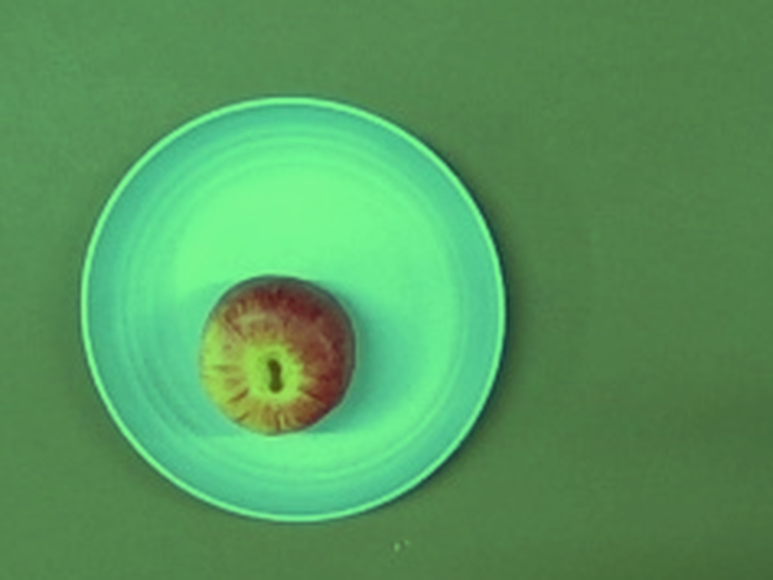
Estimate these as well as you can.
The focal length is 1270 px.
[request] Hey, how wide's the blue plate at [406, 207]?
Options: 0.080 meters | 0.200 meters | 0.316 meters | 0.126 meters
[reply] 0.200 meters
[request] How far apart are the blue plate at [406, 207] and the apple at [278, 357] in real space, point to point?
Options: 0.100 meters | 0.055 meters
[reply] 0.100 meters
